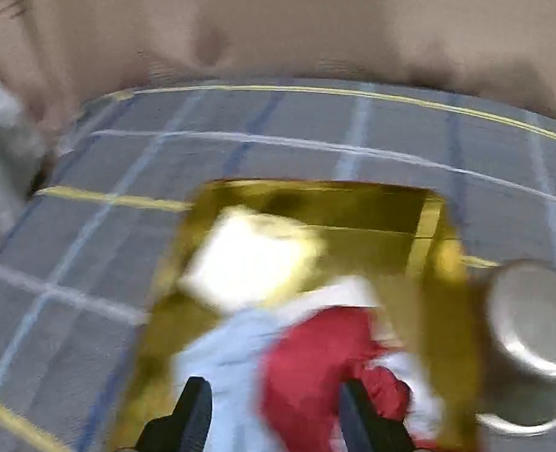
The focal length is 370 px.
Judge whether point [151, 11] lies more than 1000 millimeters away from the camera. no
Compute the depth of point [471, 279] in camera coordinates. Looks like 245 millimeters.
Does point [533, 281] appear closer to the camera than point [422, 77] in this picture? yes
Q: distance between point [471, 279] and point [375, 262]? Approximately 75 millimeters.
What's the camera depth reading for point [533, 146]? 350 millimeters, roughly.
What depth does the camera see point [483, 324] at? Looks like 187 millimeters.
Estimate the camera's range to point [375, 262]. Around 258 millimeters.
